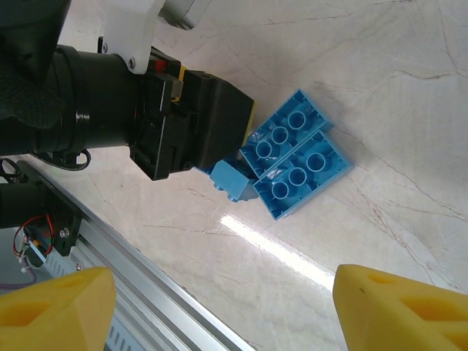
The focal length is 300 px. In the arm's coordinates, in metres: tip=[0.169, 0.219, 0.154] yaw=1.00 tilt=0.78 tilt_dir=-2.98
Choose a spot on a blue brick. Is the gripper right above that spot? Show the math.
Blue brick: pixel (301, 175)
Going straight down, the gripper lands at: (336, 230)
Error right in the picture ≈ -0.017 m
Error up in the picture ≈ 0.039 m
Picture right, in the arm's axes = (cos(yaw), sin(yaw)) = (cos(1.00), sin(1.00)) = (0.540, 0.841)
Picture up, in the arm's axes = (-sin(yaw), cos(yaw)) = (-0.841, 0.540)
Move = error right * picture right + error up * picture up = -0.017 * (0.540, 0.841) + 0.039 * (-0.841, 0.540) = (-0.042, 0.007) m
Goal = tip + move = (0.169, 0.219) + (-0.042, 0.007) = (0.127, 0.226) m
Distance to move = sqrt((-0.042)^2 + 0.007^2) = 0.043 m
Lined up (within 0.02 m)? 0.043 >= 0.02, so no
